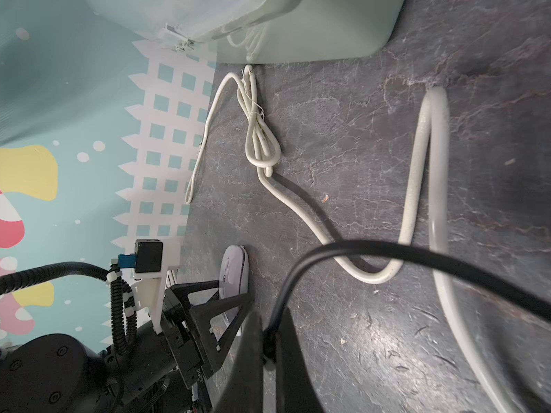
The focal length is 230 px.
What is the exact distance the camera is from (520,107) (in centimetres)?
12.2

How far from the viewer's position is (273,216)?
0.931 feet

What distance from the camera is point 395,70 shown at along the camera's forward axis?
0.569 feet

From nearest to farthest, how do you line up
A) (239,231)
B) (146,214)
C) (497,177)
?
(497,177) → (239,231) → (146,214)

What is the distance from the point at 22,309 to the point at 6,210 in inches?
9.02

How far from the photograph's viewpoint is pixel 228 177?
391mm

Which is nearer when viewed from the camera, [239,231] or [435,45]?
[435,45]

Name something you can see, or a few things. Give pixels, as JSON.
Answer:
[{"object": "black cable", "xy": [405, 252]}]

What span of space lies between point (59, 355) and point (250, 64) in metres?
0.364

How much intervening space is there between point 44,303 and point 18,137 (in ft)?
1.176

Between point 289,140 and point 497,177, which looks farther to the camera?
point 289,140

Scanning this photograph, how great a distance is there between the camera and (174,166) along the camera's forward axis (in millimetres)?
570

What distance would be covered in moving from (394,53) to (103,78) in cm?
52.2

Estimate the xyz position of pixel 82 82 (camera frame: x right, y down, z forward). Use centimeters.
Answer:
(-37.4, -22.3, 42.3)

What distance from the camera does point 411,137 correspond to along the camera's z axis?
0.163m

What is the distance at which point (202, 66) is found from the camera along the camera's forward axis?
0.527 metres

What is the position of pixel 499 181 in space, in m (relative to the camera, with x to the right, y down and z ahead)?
(0.118, -0.012, 0.128)

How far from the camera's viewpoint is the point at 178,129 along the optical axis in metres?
0.547
